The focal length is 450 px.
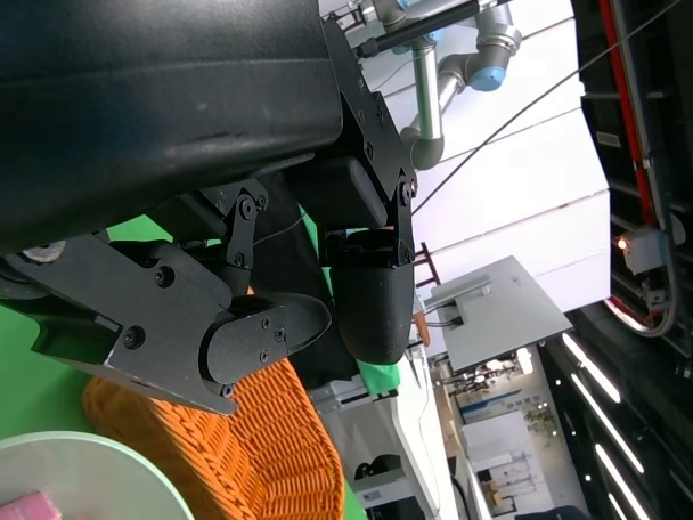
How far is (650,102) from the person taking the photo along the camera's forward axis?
309.9cm

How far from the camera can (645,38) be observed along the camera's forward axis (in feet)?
9.695

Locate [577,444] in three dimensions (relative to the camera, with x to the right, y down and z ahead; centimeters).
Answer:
(241.4, 192.6, 457.0)

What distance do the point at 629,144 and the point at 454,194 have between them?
2366mm

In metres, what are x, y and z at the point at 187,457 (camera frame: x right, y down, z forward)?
(-0.098, 0.122, 0.274)

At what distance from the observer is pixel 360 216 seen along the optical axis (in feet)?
0.468

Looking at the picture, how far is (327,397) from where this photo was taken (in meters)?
1.004

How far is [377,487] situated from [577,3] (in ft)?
12.395

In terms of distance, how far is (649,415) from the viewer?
436.7 cm

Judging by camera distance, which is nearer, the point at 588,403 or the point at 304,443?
the point at 304,443

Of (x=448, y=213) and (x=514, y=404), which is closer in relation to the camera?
(x=448, y=213)

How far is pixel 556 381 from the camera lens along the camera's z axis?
4.561 m

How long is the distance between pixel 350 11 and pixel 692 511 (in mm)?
5768

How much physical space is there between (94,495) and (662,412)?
5.102 m

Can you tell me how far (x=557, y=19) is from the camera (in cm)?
162.7

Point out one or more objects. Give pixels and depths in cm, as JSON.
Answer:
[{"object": "basket", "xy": [244, 465], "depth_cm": 45.0}]

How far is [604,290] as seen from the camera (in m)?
2.102

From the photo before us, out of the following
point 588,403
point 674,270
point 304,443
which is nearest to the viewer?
point 304,443
